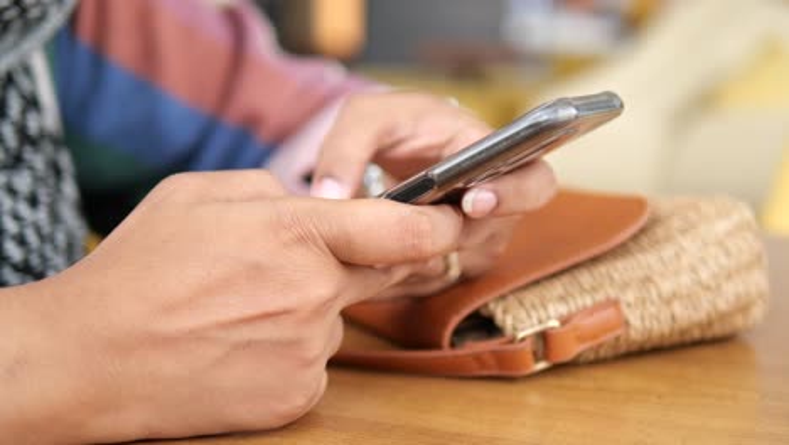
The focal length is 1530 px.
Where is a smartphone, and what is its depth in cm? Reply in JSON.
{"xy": [508, 147], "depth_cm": 63.0}
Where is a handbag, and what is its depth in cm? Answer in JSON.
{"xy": [582, 289], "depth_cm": 72.4}
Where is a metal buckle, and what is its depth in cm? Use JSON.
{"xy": [538, 341], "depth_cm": 70.5}
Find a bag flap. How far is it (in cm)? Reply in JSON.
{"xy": [513, 268], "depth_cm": 73.9}
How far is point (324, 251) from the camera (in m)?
0.620
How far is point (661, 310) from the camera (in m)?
0.733
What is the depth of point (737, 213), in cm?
77.8
